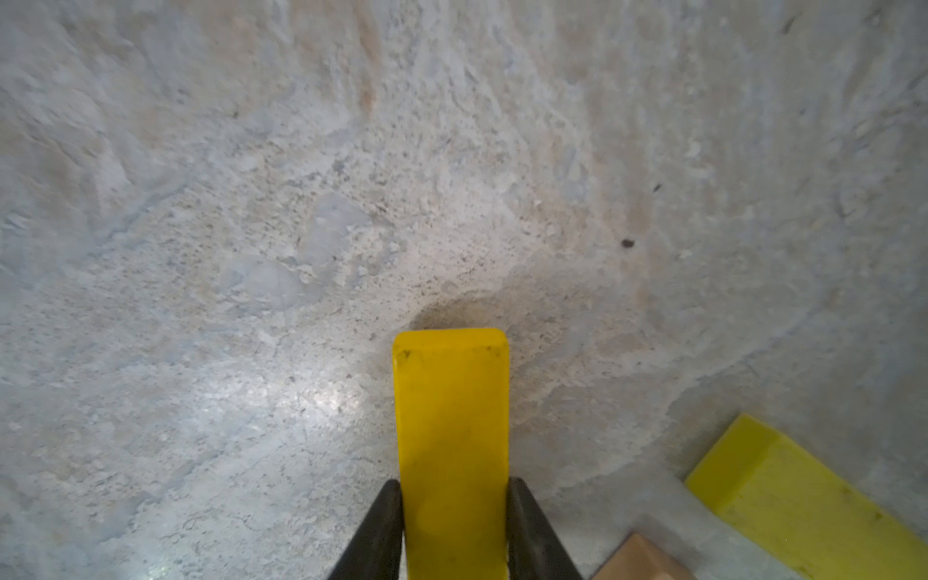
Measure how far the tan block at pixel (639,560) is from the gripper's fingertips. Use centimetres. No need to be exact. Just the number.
7
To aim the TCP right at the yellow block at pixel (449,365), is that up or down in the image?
up
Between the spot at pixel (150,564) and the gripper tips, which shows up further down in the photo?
the spot at pixel (150,564)
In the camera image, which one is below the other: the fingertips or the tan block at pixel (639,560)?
the tan block at pixel (639,560)
